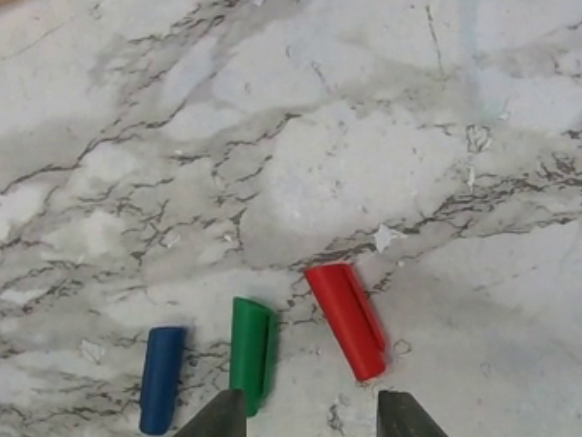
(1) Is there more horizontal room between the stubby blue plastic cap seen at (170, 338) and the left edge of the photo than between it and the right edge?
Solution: no
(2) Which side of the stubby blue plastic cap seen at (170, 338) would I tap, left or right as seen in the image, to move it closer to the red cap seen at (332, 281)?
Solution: left
